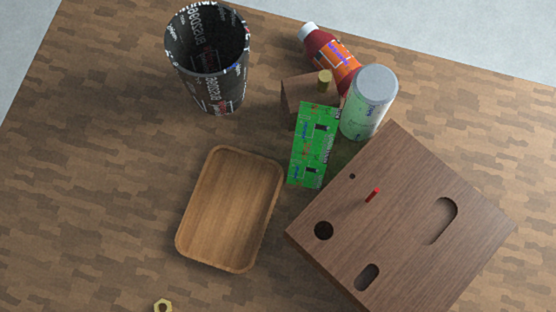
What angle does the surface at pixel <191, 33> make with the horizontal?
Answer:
about 86 degrees
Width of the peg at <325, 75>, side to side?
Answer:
about 16 millimetres
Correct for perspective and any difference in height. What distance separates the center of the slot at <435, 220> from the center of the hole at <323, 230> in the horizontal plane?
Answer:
about 134 millimetres
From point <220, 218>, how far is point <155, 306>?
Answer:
about 133 millimetres
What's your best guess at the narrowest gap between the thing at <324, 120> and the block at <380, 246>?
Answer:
about 8 millimetres
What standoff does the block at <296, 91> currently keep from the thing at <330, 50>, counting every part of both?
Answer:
about 5 millimetres
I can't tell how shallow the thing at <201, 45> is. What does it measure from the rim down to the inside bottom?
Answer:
about 145 millimetres
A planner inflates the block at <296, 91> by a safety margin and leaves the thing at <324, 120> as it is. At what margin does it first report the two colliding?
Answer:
about 21 millimetres
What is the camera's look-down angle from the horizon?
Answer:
about 73 degrees
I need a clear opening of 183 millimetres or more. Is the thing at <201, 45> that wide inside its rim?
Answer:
no
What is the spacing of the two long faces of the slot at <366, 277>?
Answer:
about 17 millimetres
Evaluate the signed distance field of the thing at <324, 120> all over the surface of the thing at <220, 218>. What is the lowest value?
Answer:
about 5 millimetres
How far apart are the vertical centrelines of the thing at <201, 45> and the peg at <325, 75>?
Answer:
about 141 millimetres
